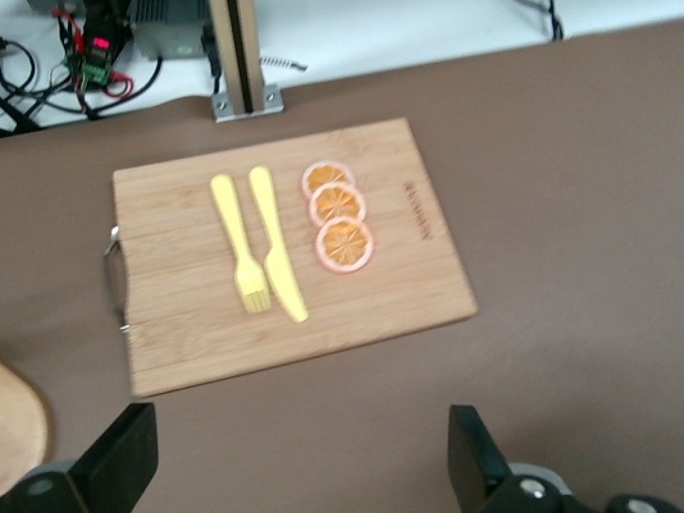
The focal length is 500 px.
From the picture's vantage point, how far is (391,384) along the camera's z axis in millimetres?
472

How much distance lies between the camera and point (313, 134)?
557 mm

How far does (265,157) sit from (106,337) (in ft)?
0.798

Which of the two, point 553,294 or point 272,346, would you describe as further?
point 553,294

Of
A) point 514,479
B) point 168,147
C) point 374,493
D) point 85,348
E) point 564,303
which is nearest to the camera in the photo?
point 514,479

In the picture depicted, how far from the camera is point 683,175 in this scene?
23.19 inches

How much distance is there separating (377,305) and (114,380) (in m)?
0.256

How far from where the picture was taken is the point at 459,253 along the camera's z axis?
1.736 ft

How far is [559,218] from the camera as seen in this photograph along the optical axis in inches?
21.84

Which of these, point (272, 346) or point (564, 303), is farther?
point (564, 303)

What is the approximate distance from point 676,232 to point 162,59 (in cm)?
64.6

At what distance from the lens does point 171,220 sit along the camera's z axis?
0.505 m

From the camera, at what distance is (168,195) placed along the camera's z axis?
51.6 cm

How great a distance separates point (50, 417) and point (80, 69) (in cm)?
39.1

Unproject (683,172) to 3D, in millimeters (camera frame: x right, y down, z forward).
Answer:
(406, -101, 591)

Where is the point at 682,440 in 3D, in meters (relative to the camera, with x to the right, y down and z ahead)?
(0.318, 0.172, 0.470)

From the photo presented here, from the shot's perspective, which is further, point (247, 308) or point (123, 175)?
point (123, 175)

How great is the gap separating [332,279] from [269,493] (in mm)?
199

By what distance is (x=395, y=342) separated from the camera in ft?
1.603

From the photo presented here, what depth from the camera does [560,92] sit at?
2.055ft

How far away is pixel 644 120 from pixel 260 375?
0.555m

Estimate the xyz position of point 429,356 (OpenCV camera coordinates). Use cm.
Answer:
(8.5, 9.7, 48.5)

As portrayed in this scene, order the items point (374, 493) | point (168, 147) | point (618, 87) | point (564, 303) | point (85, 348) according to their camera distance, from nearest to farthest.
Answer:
point (374, 493)
point (85, 348)
point (564, 303)
point (168, 147)
point (618, 87)
